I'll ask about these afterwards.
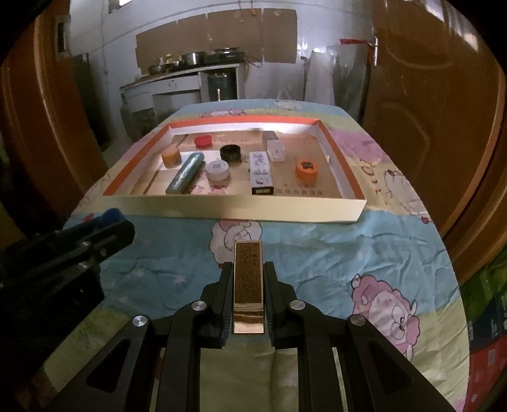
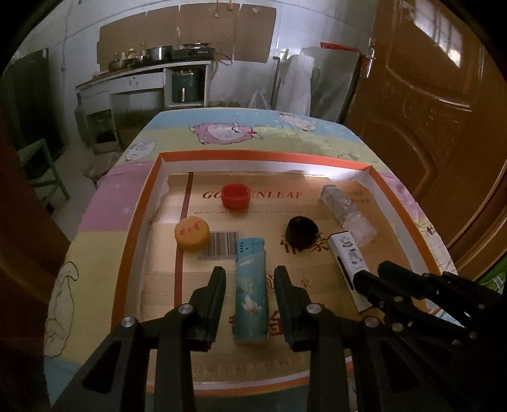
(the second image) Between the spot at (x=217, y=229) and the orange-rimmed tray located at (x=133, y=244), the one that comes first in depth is the orange-rimmed tray located at (x=133, y=244).
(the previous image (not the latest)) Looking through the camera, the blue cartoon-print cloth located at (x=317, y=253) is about 163 mm away.
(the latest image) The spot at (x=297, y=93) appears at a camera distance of 1073 mm.
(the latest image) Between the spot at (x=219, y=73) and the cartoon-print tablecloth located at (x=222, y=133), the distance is 1621 mm.
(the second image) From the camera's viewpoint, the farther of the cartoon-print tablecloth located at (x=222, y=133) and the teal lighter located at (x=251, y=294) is the cartoon-print tablecloth.
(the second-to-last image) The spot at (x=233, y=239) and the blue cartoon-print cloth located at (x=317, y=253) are 77 mm apart.
